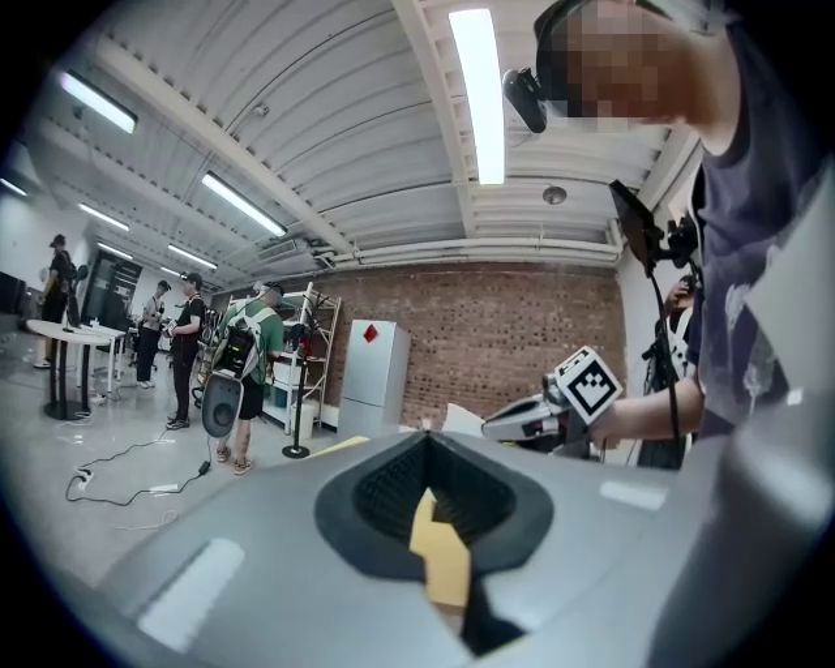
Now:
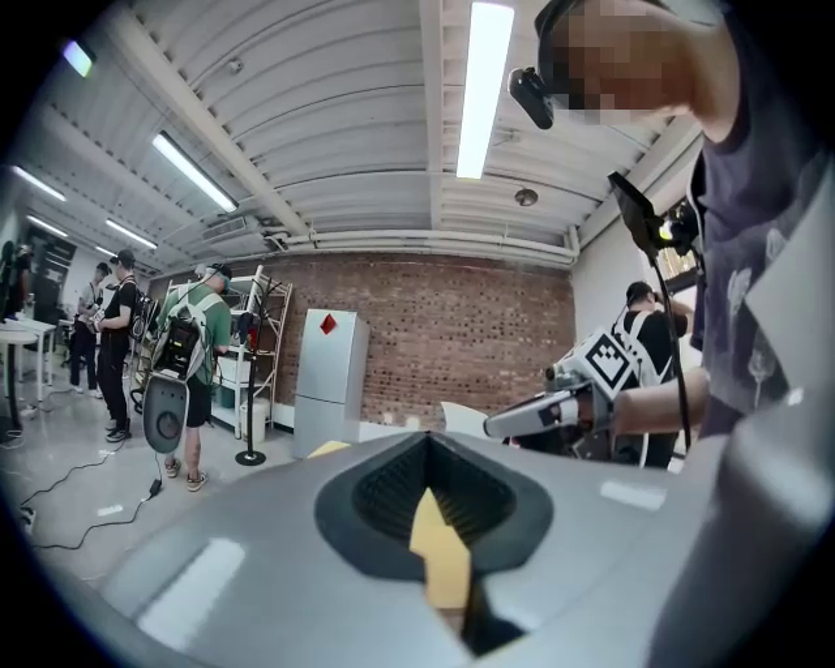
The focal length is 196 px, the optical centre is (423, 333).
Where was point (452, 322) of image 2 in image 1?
[491, 330]
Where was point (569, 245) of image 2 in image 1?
[611, 241]
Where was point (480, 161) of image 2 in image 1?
[499, 167]
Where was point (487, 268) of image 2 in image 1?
[526, 271]
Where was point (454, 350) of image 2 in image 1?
[494, 357]
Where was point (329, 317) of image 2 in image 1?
[371, 327]
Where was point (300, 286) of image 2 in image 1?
[348, 299]
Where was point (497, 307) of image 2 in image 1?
[539, 312]
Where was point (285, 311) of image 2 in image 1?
[334, 322]
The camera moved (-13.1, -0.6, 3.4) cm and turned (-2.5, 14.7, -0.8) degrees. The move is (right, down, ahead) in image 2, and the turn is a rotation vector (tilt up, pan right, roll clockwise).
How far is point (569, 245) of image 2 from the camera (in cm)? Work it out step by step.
Match in image 1: (611, 241)
Lens distortion: too large to triangulate
Estimated depth: about 199.0 cm
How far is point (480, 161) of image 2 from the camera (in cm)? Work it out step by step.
Match in image 1: (499, 167)
Lens distortion: too large to triangulate
Estimated depth: about 108.6 cm
